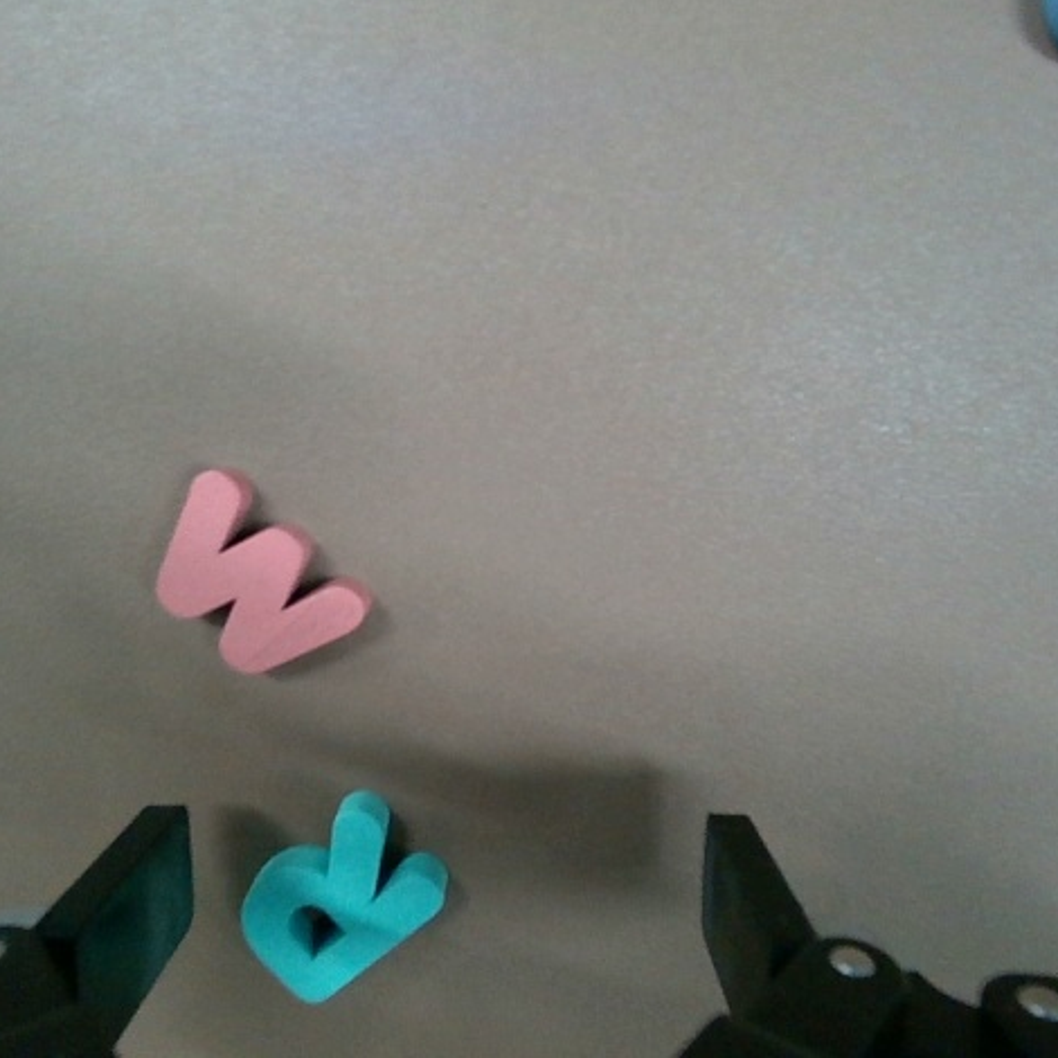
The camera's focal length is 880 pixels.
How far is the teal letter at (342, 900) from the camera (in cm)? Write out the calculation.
Actual span ≈ 2.5 cm
Edge pixels: (297, 845), (385, 953)
Span in pixels = √((385 - 297)² + (953 - 845)²) = 139 px
Depth = focal length × actual span / span in pixels = 880 × 2.5 / 139 = 15.8 cm
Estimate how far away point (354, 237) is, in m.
0.144
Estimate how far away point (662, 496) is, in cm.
15.2
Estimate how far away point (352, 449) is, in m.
0.149
